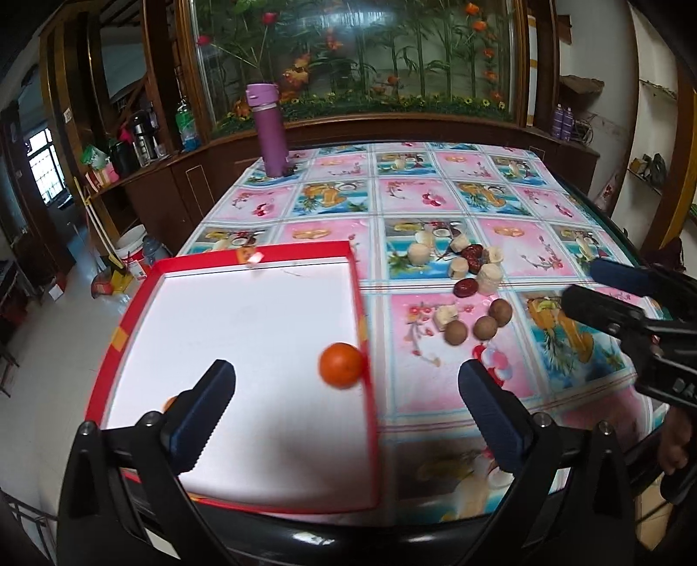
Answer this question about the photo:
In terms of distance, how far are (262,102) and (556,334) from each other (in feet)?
1.990

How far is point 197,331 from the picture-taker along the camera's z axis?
0.795ft

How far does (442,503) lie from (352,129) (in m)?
1.379

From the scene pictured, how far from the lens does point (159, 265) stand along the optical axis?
0.293 m

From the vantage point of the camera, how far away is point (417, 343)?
0.227m

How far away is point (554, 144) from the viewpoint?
0.972 m

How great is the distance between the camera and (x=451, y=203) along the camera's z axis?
1.294 feet

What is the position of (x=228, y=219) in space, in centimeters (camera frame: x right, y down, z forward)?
(-20.0, -11.6, 41.7)

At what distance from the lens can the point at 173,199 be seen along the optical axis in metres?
1.238

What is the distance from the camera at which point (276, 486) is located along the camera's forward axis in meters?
0.144

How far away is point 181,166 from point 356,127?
37.56 inches

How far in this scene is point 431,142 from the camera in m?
0.593

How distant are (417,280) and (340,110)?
4.146ft

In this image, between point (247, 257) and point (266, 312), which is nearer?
point (266, 312)

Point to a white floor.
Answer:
(47, 330)

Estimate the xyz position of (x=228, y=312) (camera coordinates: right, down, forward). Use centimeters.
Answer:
(-12.3, 2.6, 26.1)

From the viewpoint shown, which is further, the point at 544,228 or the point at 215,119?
the point at 215,119

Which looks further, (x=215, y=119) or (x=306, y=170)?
(x=215, y=119)
